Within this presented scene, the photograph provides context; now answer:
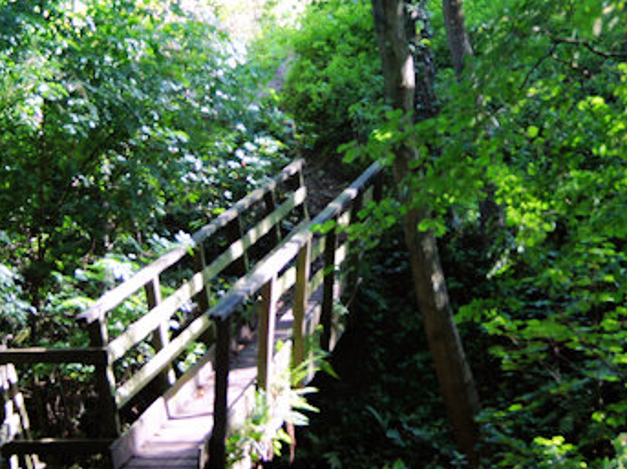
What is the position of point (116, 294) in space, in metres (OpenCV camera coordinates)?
(-1.40, 0.42, 7.82)

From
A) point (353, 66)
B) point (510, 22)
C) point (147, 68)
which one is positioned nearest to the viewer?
point (510, 22)

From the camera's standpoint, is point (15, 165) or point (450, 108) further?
point (15, 165)

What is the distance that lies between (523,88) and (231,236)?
8678mm

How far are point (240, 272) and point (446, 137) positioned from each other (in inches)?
278

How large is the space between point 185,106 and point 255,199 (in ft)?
3.98

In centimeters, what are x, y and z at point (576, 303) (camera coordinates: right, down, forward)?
(174, 46, 722)

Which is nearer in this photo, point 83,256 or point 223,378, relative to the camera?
point 223,378

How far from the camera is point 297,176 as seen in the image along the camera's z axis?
13.9 meters

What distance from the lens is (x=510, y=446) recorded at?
9.61 metres

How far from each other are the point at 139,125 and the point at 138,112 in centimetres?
14

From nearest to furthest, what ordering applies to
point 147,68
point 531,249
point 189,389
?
point 531,249 → point 189,389 → point 147,68

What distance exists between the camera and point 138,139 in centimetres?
1055

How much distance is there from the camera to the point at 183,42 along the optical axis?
37.5 ft

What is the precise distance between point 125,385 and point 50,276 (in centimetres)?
280

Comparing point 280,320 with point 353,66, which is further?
point 353,66

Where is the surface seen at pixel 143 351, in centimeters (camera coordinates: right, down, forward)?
(-143, 98, 934)

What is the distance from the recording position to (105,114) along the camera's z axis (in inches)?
408

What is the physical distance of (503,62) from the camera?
5.38 m

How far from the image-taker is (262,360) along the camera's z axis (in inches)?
340

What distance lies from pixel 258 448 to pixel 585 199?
3.41 meters

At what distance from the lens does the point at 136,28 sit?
1072 cm

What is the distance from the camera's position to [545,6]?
5.31m
